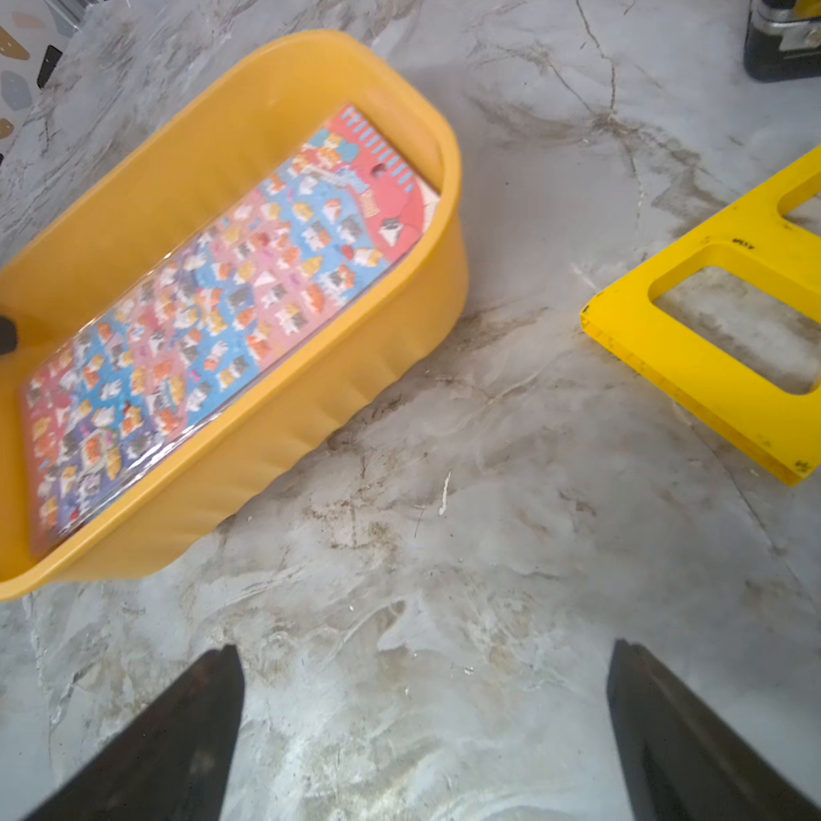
### What's the range from the camera to the yellow box @ (245,124) in centimetres? Number only.
23.8

### Determine if the yellow box @ (245,124) is positioned left of the end effector.
yep

### In camera terms, does the TCP go up or down to point at the yellow box @ (245,124)?
up

